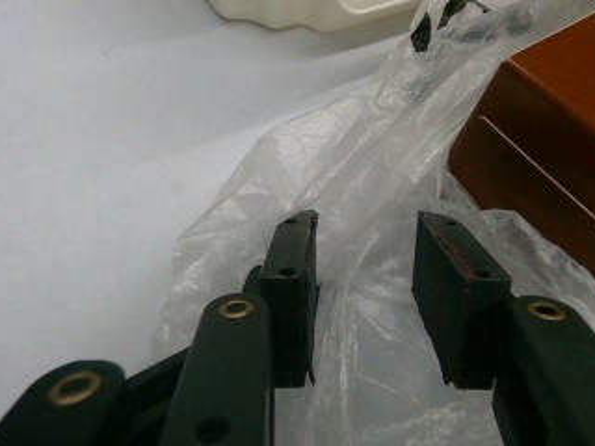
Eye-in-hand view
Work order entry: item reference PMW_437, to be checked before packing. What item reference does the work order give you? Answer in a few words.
Item reference PMW_437
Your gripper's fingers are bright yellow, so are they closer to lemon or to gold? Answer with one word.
Black
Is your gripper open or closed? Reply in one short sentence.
My gripper is open.
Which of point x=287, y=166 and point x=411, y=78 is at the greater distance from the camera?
point x=411, y=78
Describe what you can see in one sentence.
A black two-fingered gripper is over a crumpled clear plastic bag on a white surface, with a glossy reddish-brown box-like object on the right and part of a cream-coloured object at the top.
